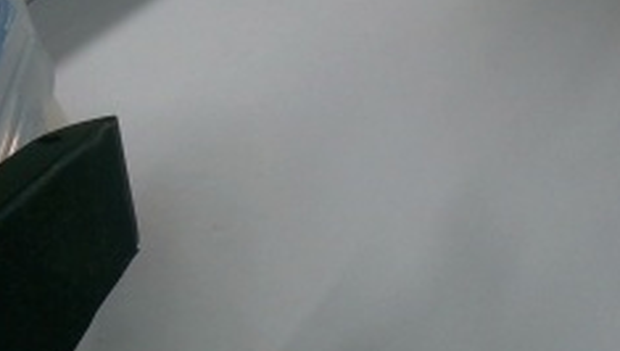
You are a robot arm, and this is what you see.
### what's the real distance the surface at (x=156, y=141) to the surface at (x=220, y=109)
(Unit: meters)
Just about 0.023 m.

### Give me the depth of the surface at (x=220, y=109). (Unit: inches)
Roughly 7.7 in from the viewpoint.

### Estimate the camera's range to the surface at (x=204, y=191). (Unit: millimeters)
Depth: 177 mm.

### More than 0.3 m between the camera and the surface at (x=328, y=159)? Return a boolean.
False

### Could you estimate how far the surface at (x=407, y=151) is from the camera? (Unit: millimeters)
I'd say 180 mm.

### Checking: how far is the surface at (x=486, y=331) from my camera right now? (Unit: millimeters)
About 144 mm.

